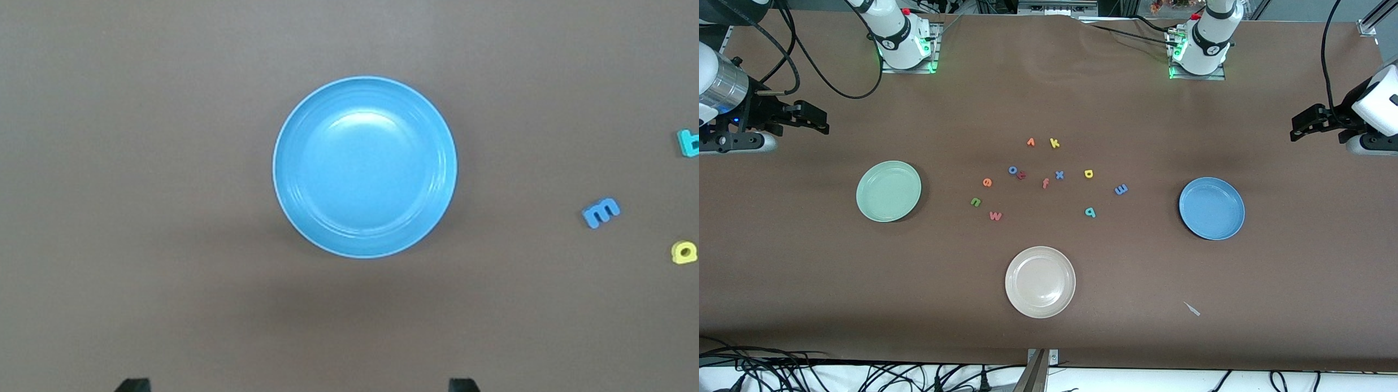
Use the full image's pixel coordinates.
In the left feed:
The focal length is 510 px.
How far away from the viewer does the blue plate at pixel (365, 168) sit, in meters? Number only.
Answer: 0.558
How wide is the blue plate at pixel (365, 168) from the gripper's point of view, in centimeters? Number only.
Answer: 19.7
